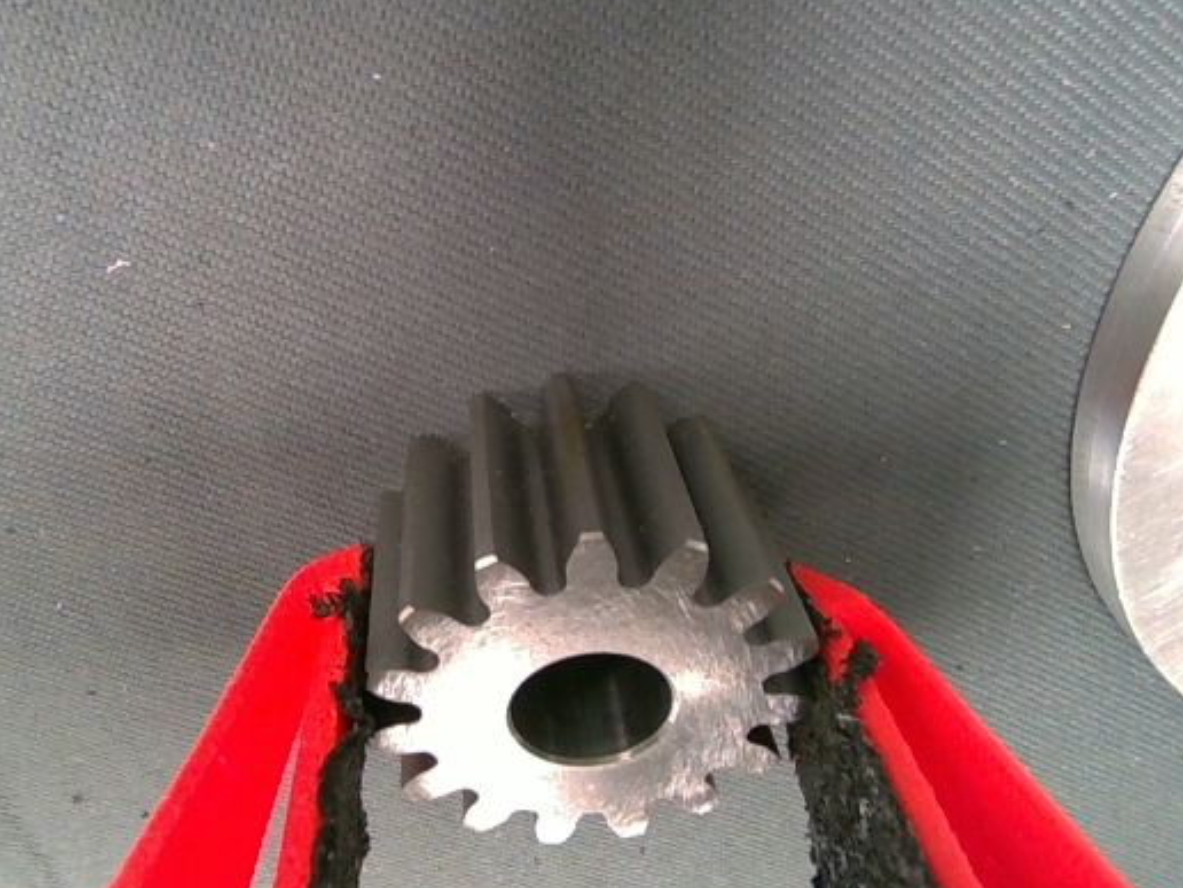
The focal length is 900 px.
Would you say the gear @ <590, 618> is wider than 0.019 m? Yes
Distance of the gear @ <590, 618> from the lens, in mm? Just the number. 75
